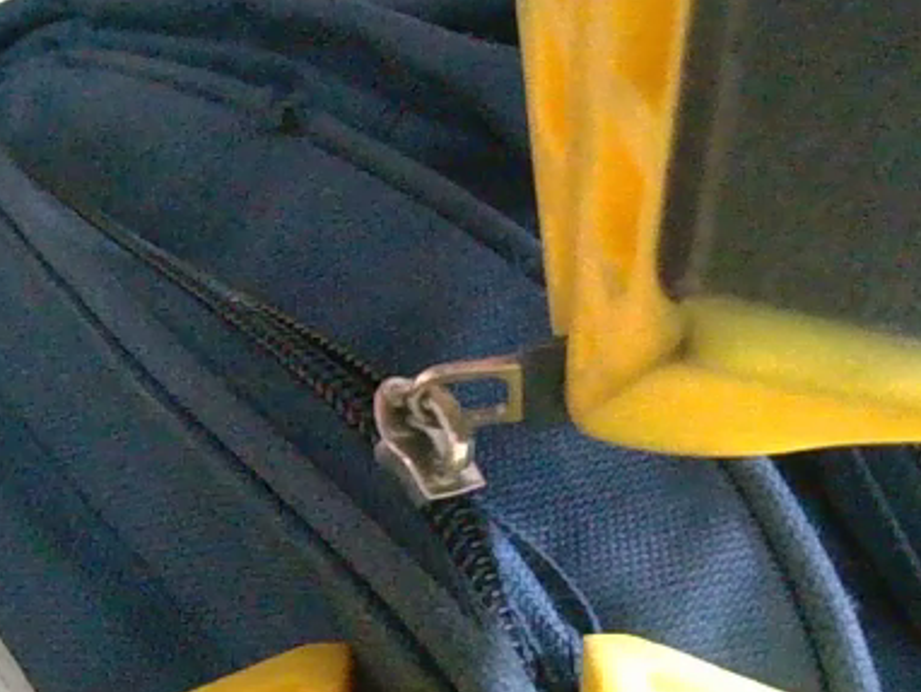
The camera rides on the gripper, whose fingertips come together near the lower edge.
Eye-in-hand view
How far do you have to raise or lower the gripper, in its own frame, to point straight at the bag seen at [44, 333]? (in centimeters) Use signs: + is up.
2.4
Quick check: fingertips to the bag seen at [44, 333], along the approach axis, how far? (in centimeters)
3.3
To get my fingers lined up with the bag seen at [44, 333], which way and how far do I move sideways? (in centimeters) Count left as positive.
5.2
